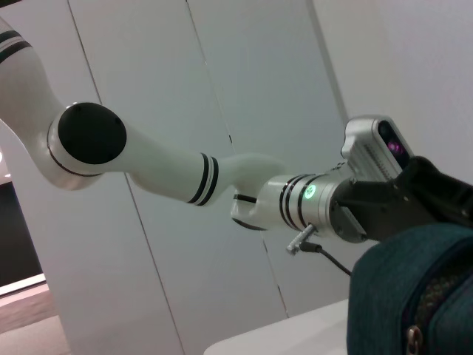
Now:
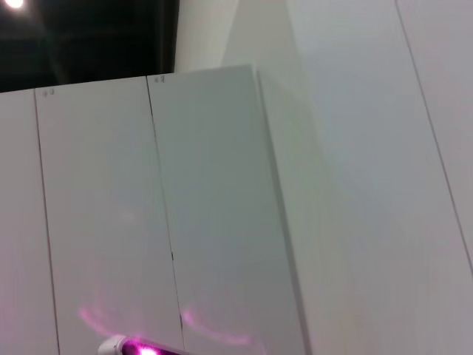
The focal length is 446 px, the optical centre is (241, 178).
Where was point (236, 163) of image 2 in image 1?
[278, 27]
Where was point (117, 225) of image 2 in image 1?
[173, 108]
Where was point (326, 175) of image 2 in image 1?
[379, 13]
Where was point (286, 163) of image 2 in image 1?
[332, 14]
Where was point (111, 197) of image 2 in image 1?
[161, 81]
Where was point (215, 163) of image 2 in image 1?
[256, 30]
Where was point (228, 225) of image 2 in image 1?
[278, 92]
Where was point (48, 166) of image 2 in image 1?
[95, 60]
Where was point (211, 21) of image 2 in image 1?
out of view
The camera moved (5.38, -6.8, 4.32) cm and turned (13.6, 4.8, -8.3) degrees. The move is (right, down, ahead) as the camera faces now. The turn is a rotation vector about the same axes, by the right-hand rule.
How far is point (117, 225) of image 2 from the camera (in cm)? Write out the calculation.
Same point in image 1: (173, 108)
Lens distortion: small
Without the rotation = (173, 108) rotated by (-13.6, -4.8, 8.3) degrees = (138, 202)
Disparity in y = 202 - 225 = -23 px
Pixels from centre = 202 - 178 = 24 px
Depth = (focal length * move down - pixels from centre * move ahead) / disparity = (446 * (-6.8) - 24 * 4.32) / (-23) = (-3032.8 - 103.68) / (-23) = -3136.48 / (-23) = 136.4 cm
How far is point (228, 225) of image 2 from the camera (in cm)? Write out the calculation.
Same point in image 1: (278, 92)
Lens distortion: small
Without the rotation = (278, 92) rotated by (-13.6, -4.8, 8.3) degrees = (244, 202)
Disparity in y = 202 - 225 = -23 px
Pixels from centre = 202 - 178 = 24 px
Depth = (focal length * move down - pixels from centre * move ahead) / disparity = (446 * (-6.8) - 24 * 4.32) / (-23) = (-3032.8 - 103.68) / (-23) = -3136.48 / (-23) = 136.4 cm
